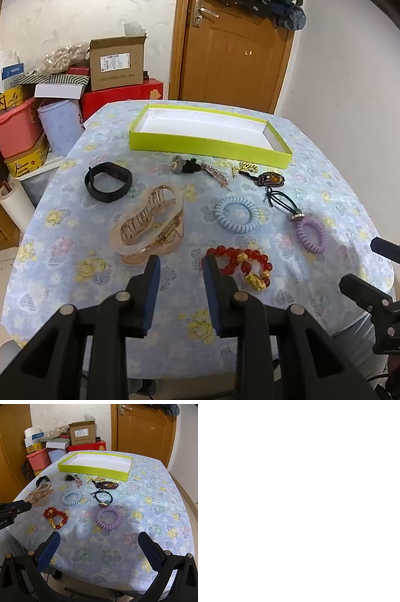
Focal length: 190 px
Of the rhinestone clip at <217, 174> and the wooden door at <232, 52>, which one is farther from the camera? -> the wooden door
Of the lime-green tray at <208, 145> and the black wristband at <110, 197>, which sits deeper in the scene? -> the lime-green tray
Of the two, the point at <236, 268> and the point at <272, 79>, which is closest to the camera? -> the point at <236, 268>
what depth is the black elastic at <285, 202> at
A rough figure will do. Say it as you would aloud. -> two hundred fifty-eight millimetres
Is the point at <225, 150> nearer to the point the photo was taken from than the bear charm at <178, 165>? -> no
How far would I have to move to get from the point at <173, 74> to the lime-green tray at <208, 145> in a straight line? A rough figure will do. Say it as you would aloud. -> eight hundred eighty-four millimetres
